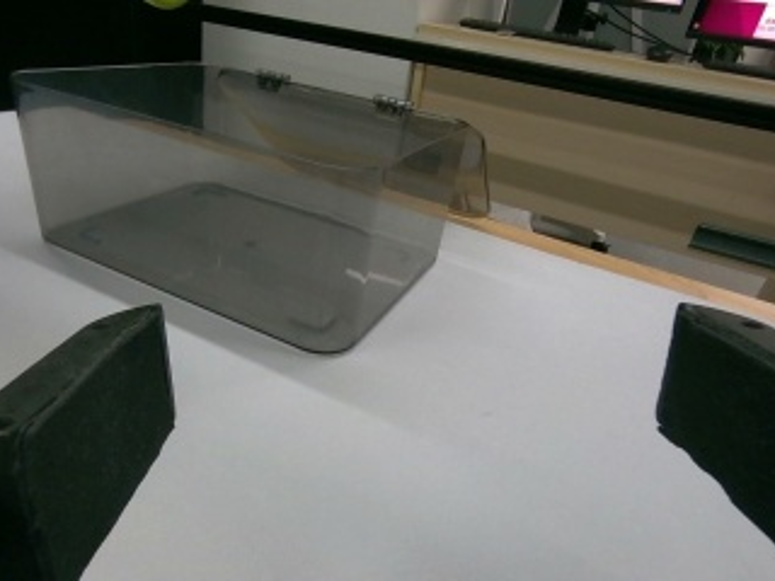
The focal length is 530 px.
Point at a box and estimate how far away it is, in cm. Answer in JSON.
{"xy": [231, 231], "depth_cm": 25.5}
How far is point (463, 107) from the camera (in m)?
1.437
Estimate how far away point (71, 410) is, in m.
0.065
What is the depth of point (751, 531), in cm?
20.4
